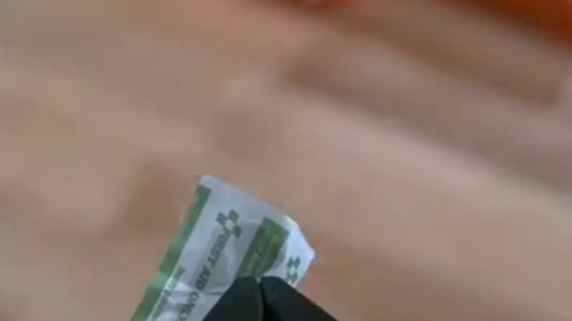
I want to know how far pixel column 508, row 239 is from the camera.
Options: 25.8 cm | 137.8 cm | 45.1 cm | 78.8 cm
25.8 cm
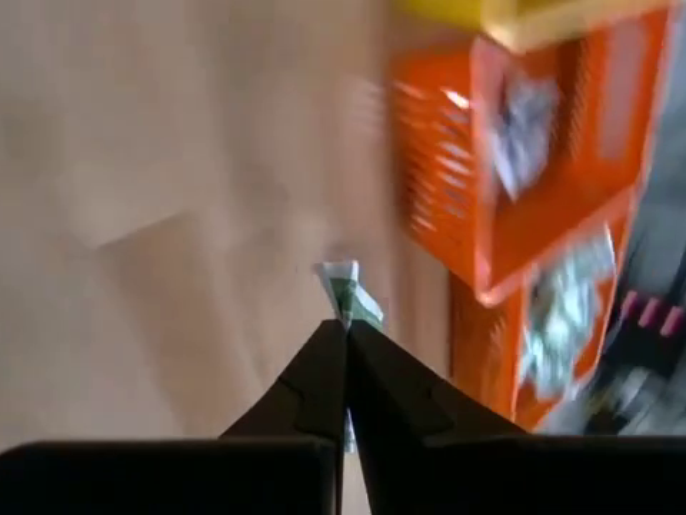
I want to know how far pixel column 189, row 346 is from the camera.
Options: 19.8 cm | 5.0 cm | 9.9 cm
19.8 cm
